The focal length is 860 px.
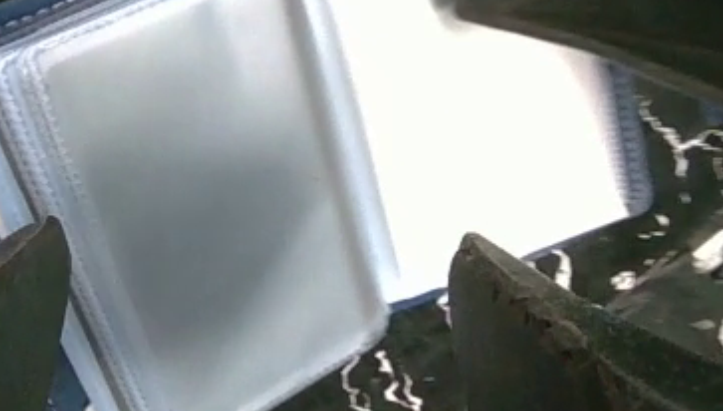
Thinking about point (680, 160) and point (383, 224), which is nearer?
point (383, 224)

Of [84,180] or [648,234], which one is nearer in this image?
[84,180]

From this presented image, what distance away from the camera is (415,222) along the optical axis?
0.673 ft

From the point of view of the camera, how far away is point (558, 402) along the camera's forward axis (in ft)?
0.325

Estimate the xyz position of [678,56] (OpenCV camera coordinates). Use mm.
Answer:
(56, -27, 159)

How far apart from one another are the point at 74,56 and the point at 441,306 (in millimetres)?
119

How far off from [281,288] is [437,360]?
66 mm

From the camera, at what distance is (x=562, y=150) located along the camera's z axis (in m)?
0.216

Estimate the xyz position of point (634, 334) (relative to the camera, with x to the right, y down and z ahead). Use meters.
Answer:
(0.031, 0.015, 0.104)

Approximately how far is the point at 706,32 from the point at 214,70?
89 mm

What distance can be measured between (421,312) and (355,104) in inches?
2.61

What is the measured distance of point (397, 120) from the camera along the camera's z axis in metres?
0.194

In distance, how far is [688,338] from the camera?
10.87 inches

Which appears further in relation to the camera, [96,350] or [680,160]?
[680,160]

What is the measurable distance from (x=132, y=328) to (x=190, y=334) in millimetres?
12

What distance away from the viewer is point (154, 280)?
6.75 inches

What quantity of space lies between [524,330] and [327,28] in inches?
3.44

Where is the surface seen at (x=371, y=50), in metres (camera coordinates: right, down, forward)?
(0.002, -0.033, 0.184)

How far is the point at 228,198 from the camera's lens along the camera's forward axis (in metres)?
0.172

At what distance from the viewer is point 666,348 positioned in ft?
0.319

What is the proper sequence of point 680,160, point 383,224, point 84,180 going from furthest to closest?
1. point 680,160
2. point 383,224
3. point 84,180

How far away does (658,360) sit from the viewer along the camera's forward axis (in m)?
0.094

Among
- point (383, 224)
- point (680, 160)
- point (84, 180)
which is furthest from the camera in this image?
point (680, 160)
